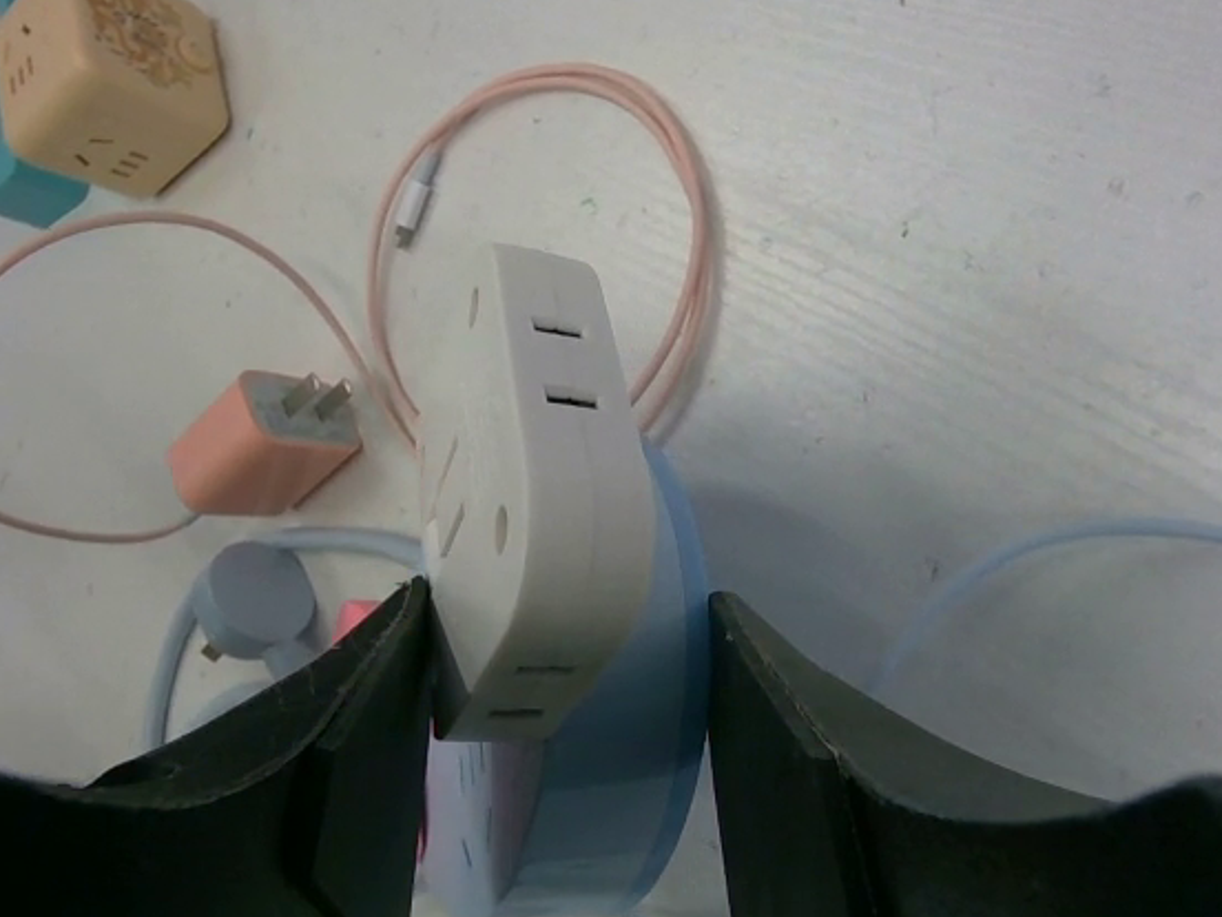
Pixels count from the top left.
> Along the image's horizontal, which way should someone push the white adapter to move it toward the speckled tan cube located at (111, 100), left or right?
left
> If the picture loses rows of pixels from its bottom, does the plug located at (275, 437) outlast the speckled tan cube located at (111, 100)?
no
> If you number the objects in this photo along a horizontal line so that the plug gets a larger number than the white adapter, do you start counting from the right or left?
right
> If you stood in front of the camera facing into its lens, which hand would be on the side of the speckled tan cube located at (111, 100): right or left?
right
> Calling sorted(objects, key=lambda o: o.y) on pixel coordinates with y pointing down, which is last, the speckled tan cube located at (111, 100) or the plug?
the plug
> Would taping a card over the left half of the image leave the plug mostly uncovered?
no
